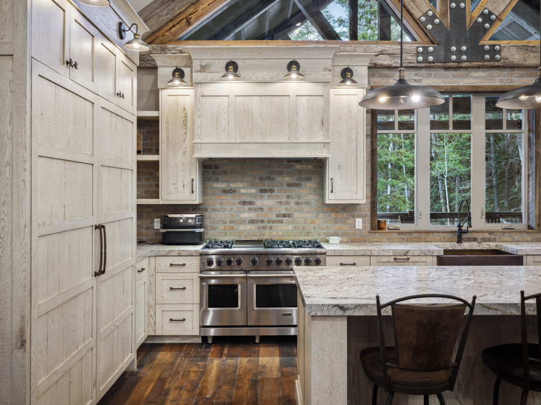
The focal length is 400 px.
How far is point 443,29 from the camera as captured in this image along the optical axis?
4.24 m

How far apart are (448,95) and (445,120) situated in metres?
0.27

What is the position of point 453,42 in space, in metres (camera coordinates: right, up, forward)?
(1.96, 1.72, 4.23)

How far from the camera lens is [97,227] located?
7.99ft

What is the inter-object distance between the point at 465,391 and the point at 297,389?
106cm

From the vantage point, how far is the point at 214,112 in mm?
3903

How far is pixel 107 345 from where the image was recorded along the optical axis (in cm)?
264

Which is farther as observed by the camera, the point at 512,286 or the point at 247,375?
the point at 247,375

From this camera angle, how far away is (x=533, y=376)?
5.40ft

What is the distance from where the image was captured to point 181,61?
4020 mm

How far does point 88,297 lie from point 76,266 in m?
0.24

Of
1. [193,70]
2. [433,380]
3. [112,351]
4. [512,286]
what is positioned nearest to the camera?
[433,380]

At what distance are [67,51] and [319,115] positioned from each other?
7.79 ft

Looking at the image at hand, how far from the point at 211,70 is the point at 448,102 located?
8.63ft

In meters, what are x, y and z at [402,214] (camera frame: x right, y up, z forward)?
(1.48, -0.14, 4.44)

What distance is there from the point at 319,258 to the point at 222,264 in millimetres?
913

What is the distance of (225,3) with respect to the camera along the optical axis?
4264 millimetres

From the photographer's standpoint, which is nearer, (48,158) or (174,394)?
(48,158)

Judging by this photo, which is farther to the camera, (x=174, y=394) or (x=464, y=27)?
(x=464, y=27)

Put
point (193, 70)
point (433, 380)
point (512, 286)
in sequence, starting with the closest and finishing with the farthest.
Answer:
1. point (433, 380)
2. point (512, 286)
3. point (193, 70)

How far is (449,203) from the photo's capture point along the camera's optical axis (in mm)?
4423

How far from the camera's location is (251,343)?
3.78 metres

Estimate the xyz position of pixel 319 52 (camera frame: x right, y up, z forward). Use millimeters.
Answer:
(481, 1468, 3857)
